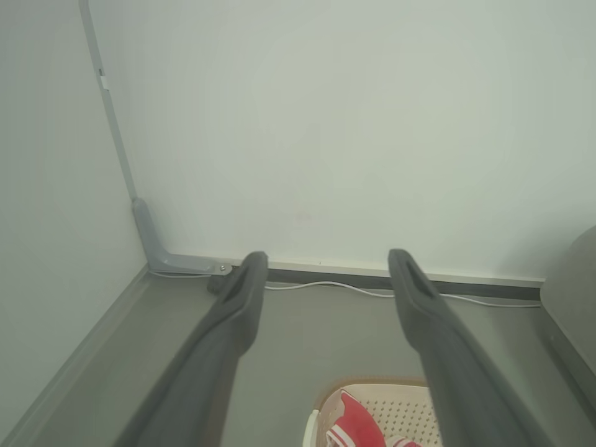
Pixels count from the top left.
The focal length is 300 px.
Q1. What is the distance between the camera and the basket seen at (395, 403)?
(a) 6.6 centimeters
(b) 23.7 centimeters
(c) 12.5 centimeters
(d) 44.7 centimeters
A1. (d) 44.7 centimeters

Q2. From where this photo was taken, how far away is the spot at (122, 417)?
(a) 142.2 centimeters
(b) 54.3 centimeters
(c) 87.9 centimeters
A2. (b) 54.3 centimeters

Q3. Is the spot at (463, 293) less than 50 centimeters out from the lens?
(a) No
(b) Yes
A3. (a) No

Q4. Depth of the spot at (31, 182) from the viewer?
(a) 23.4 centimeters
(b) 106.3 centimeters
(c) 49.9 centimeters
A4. (c) 49.9 centimeters

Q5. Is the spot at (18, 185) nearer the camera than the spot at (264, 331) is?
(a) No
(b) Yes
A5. (b) Yes

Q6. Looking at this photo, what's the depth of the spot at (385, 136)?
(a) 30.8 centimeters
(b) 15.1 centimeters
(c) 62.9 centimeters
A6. (c) 62.9 centimeters

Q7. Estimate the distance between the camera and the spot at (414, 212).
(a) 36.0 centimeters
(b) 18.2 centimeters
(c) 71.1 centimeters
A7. (c) 71.1 centimeters

